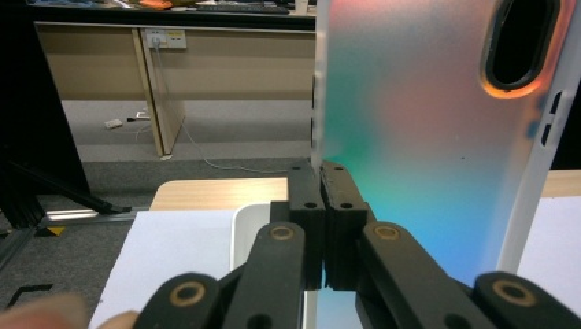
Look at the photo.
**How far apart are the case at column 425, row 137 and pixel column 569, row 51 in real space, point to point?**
6.0 centimeters

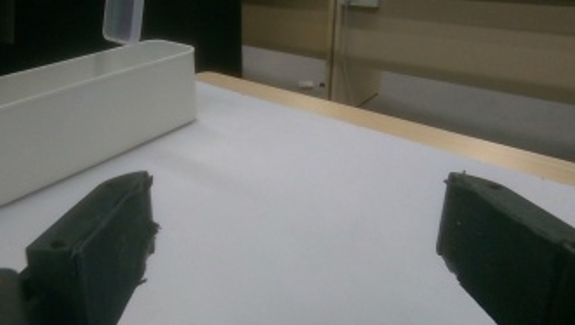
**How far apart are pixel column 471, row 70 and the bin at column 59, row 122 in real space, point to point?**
157.6 centimeters

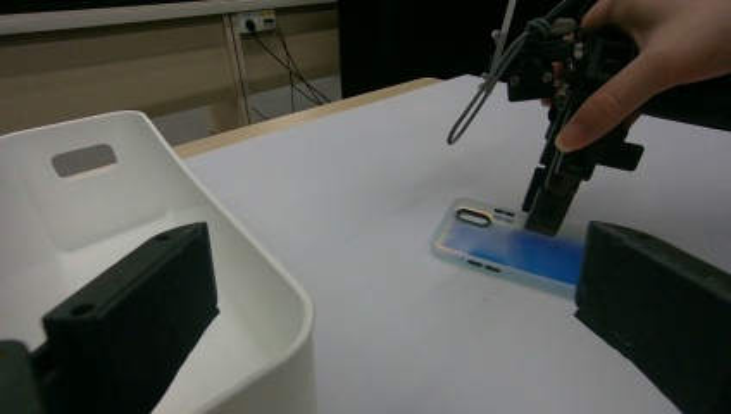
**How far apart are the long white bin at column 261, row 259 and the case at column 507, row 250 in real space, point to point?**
20.8 centimeters

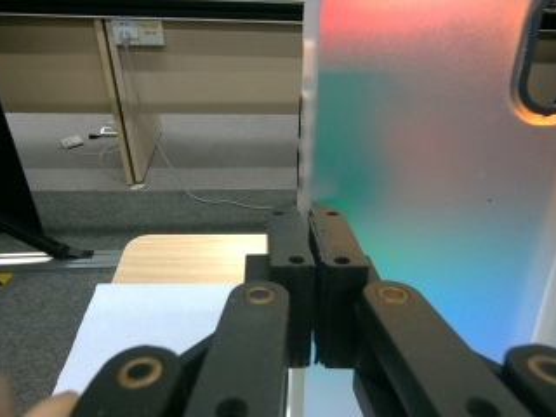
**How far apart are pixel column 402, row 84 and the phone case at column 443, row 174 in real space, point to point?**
3.9 centimeters

